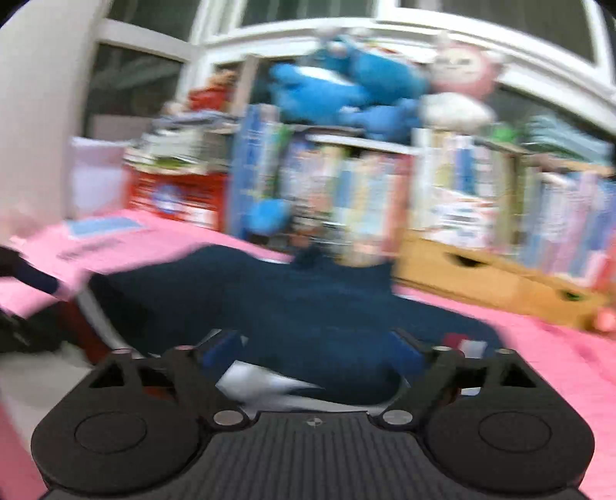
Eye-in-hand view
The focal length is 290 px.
Find the real distance, not the image one, between the surface at <103, 196> and the surface at <226, 462>. A rough figure will do. That's roughly 80 cm.
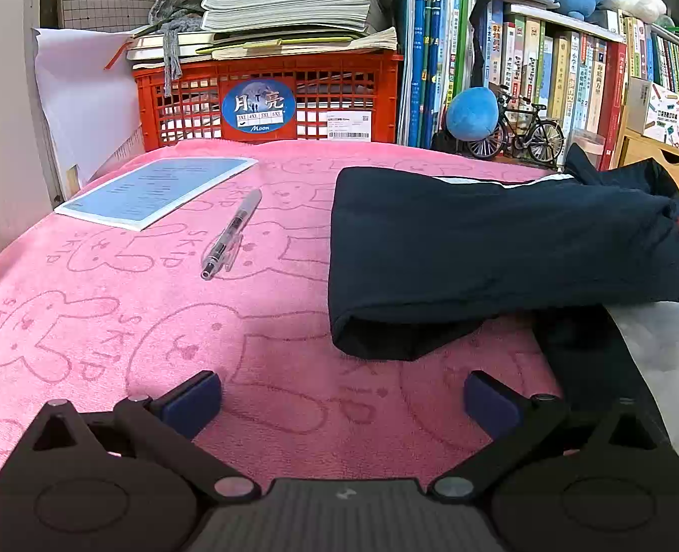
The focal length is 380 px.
Find the real distance, not the image one, between the surface at <352, 37> and the surface at <118, 9>. A rough figure will do. That's roughly 35 cm.
